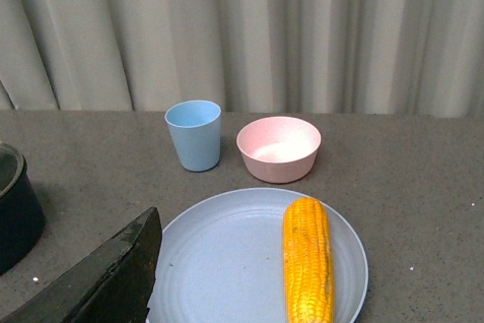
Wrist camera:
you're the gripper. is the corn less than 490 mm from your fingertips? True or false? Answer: True
